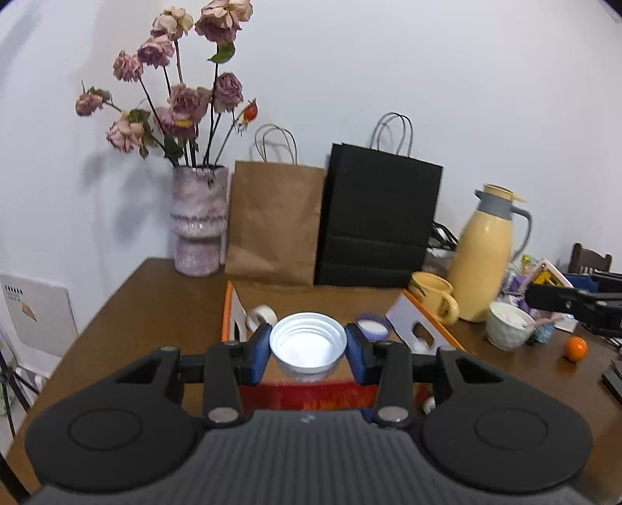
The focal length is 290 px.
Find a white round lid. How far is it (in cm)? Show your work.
Pixel: (307, 345)
Opposite edges: (270, 338), (343, 355)
Size in the image = √((343 − 270)² + (355 − 338)²) = 75 px
Physical size ≈ 3.6 cm
Depth = focal length × physical size / size in the image = 290 × 3.6 / 75 = 13.9 cm
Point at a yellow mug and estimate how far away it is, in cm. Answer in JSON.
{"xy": [434, 301], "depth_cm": 56.2}
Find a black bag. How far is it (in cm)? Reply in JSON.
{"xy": [377, 221], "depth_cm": 62.7}
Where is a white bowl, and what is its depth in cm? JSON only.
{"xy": [507, 325], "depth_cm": 46.4}
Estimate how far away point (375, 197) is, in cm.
60.9
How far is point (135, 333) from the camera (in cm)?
39.7
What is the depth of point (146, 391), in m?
0.063
